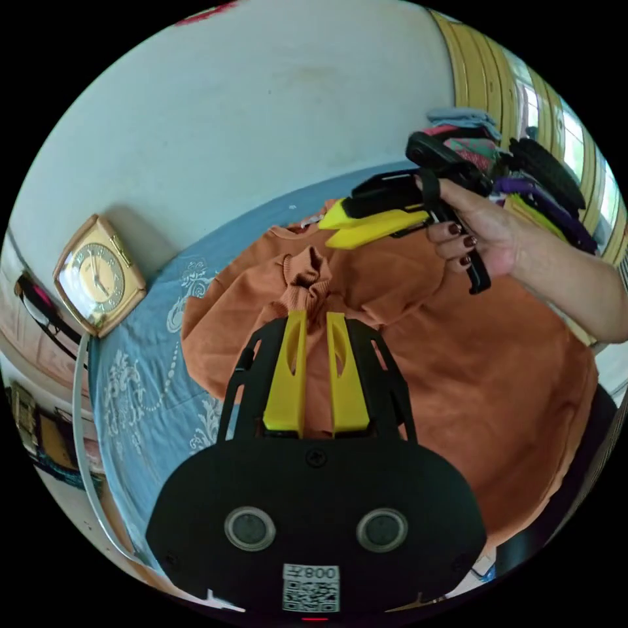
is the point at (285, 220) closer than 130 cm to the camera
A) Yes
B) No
A) Yes
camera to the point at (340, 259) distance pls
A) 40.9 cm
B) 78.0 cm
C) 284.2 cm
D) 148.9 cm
A) 40.9 cm
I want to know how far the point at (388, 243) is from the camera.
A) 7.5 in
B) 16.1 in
B) 16.1 in
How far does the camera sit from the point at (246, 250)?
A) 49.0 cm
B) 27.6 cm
A) 49.0 cm
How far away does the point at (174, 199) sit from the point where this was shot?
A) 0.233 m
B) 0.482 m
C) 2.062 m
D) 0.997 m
B) 0.482 m
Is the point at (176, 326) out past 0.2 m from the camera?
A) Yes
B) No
A) Yes
